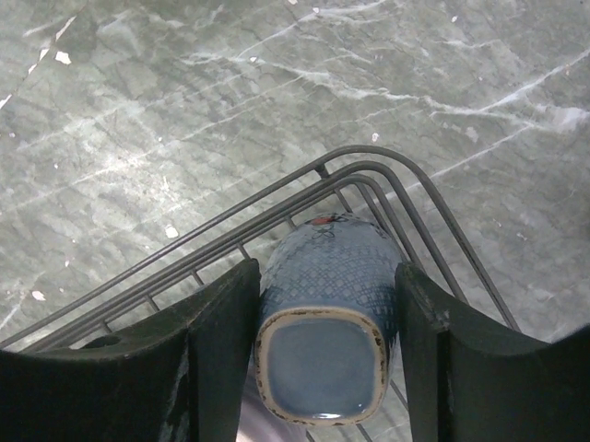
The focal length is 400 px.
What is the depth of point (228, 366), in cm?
10.6
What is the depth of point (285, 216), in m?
0.229
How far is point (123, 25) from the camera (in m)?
0.216
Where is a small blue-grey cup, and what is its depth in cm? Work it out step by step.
Position in the image: (327, 329)
Edges: (261, 312), (397, 326)
Apparent span = sqrt((397 - 261)^2 + (326 - 312)^2) = 137 px
Physical span: about 4.4 cm
Depth = focal length * physical span / apparent span = 400 * 4.4 / 137 = 12.8 cm
